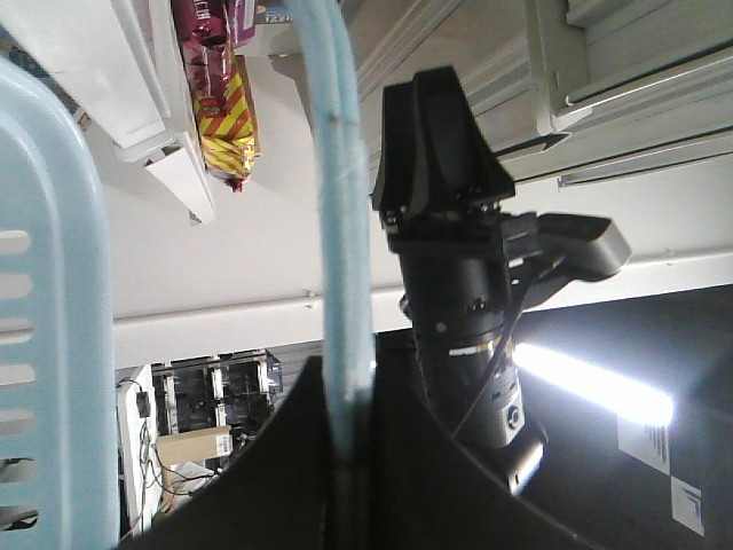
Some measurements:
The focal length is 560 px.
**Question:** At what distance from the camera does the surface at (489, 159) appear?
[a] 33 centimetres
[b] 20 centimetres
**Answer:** [a]

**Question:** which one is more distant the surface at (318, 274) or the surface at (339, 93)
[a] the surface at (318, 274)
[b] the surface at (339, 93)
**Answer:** [a]

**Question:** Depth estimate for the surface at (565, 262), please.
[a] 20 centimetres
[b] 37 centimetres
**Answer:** [b]

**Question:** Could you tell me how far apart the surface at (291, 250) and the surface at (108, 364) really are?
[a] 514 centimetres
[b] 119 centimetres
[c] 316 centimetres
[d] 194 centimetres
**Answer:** [b]

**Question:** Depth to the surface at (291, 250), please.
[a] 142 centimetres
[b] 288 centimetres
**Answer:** [a]

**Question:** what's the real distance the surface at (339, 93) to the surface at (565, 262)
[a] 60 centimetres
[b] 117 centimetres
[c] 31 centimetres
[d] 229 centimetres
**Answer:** [c]

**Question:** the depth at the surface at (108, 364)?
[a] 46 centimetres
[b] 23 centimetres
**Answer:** [b]

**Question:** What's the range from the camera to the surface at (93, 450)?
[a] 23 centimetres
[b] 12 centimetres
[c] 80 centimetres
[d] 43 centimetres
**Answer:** [a]

